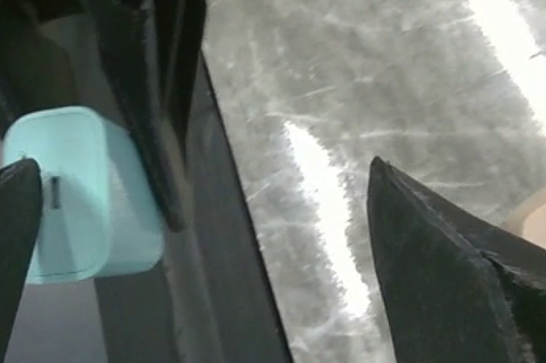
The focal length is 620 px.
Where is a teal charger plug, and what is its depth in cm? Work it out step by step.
Position in the image: (101, 225)
Edges: (67, 108), (100, 276)
Span in the image = √((100 − 67)² + (276 − 108)²) = 171 px
Physical span ≈ 4.2 cm
Depth = focal length × physical span ÷ span in the image = 620 × 4.2 ÷ 171 = 15.2 cm
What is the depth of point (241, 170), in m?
0.402
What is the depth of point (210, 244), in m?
0.390
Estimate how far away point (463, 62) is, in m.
0.362
